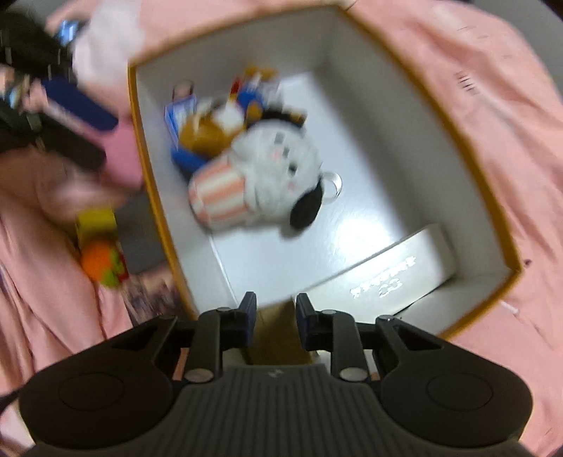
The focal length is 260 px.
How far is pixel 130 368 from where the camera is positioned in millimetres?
54

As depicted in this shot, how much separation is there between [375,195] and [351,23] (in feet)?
0.588

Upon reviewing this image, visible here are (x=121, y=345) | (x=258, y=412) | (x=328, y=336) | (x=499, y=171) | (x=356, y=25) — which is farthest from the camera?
(x=499, y=171)

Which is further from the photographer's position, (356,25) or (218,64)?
(218,64)

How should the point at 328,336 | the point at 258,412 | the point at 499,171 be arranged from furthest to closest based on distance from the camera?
1. the point at 499,171
2. the point at 328,336
3. the point at 258,412

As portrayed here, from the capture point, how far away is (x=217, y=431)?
36 mm

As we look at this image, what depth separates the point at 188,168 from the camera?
22.5cm

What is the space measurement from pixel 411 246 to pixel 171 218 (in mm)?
195

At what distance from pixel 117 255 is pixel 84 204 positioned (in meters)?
0.062

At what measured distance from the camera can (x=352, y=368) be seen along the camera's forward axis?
58 mm

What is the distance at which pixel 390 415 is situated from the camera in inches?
1.54

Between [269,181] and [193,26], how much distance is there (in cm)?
20.8

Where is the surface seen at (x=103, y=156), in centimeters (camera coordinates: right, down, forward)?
(-9.6, -4.5, 11.8)

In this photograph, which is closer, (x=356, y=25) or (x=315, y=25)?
(x=356, y=25)

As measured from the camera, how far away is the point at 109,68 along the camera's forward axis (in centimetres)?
19.2

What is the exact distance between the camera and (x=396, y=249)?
0.703ft

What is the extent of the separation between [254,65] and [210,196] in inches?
6.33

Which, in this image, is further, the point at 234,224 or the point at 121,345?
the point at 234,224

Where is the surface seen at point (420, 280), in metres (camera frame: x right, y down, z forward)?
(0.128, 0.039, 0.210)

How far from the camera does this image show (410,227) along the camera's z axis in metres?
0.243

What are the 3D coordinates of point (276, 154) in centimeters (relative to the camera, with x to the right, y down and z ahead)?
(0.0, -6.3, 19.5)

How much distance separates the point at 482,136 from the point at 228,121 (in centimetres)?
31.1

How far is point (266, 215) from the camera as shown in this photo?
0.218 meters
